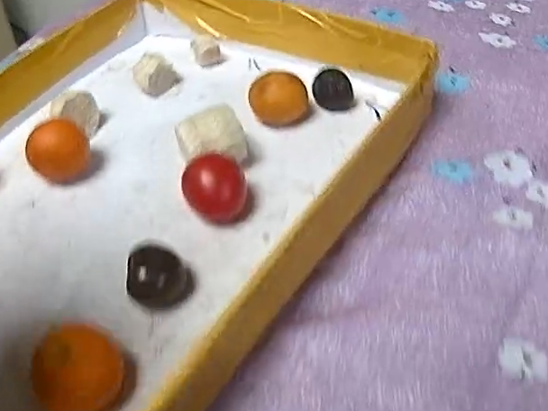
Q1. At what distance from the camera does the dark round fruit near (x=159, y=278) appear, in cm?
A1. 21.0 centimeters

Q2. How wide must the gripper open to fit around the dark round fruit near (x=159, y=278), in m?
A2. 0.025 meters

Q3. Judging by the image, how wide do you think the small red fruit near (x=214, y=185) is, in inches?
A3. 1.1 inches

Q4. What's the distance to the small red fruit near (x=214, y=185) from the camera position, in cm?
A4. 23.4 centimeters

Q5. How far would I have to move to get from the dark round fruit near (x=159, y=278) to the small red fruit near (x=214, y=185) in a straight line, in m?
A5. 0.050 meters

